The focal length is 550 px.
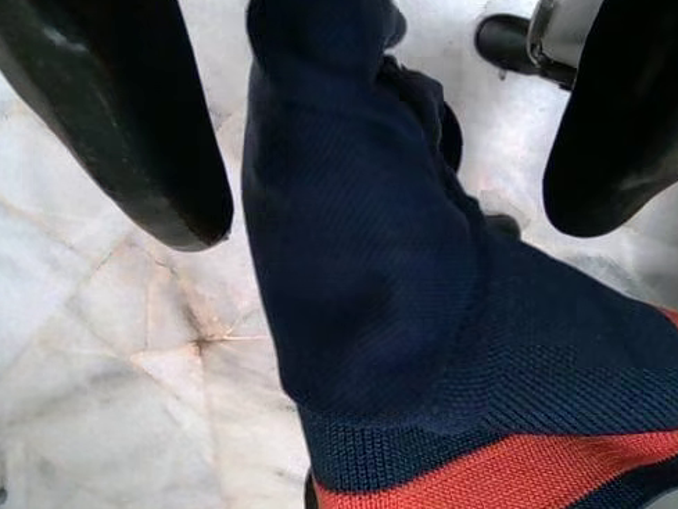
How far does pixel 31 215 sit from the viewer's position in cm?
87.0

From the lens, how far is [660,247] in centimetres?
84.7

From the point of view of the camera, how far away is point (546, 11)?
47.4cm

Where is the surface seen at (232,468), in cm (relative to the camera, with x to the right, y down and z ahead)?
(-20.3, 40.7, 105.3)

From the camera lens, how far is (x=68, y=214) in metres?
0.87

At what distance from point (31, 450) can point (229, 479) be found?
0.36 metres

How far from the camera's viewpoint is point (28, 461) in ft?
3.37

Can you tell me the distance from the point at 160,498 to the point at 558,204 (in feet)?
3.77

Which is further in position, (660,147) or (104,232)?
(104,232)

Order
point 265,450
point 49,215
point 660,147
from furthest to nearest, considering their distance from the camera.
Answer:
point 265,450
point 49,215
point 660,147

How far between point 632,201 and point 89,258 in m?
0.92

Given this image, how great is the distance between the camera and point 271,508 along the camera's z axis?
1095 mm

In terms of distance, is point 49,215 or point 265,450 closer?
point 49,215

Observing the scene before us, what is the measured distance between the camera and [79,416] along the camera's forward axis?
1.00 m

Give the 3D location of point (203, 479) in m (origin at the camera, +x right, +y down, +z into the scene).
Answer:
(-0.260, 0.431, 1.060)

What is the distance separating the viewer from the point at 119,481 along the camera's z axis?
41.47 inches

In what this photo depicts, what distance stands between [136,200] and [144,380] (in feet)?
3.19

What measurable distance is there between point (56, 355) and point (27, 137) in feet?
1.21

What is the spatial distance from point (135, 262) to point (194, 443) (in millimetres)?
366

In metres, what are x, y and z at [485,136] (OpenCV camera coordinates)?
(0.208, -0.166, 0.778)

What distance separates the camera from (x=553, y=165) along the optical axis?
0.331 feet

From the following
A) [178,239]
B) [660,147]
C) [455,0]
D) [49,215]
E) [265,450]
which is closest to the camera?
[660,147]
